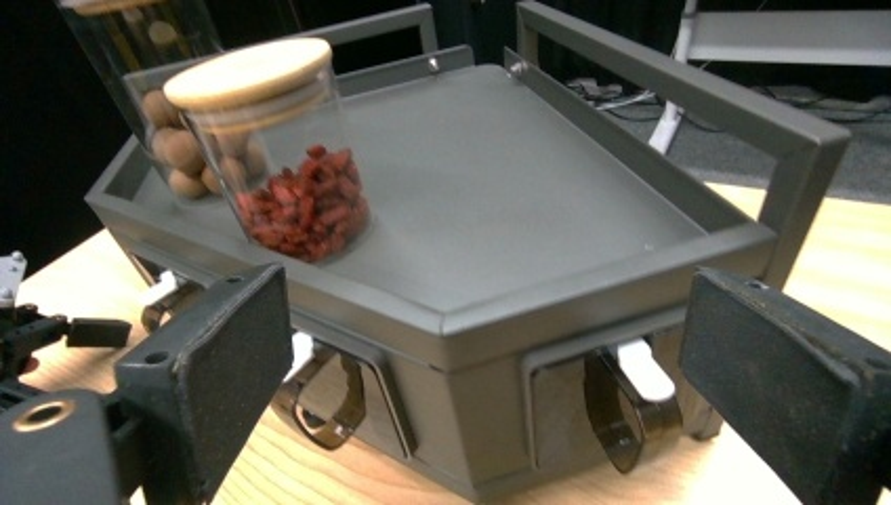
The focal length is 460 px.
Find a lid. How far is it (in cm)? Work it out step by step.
Pixel: (261, 70)
Edge pixels: (168, 99), (330, 52)
Size in pixels = √((330 − 168)² + (99 − 52)²) = 169 px
True size ≈ 6.3 cm
Depth = focal length × true size / size in pixels = 460 × 6.3 / 169 = 17.1 cm
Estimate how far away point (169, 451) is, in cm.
6.1
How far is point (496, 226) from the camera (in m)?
0.219
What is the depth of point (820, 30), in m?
1.358
